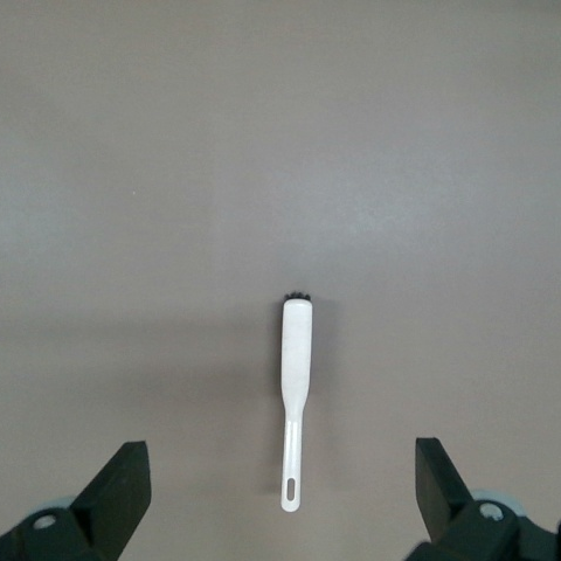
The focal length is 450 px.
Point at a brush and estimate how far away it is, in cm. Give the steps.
Location: (293, 392)
Edge pixels: (296, 298), (296, 510)
Size in pixels = 510 − 298 = 212 px
Actual size ≈ 27.5 cm
Distance from the camera = focal length × actual size ÷ size in pixels = 450 × 27.5 ÷ 212 = 58.4 cm
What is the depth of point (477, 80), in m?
0.633
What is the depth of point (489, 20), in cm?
62.8
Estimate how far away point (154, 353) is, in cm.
64.6
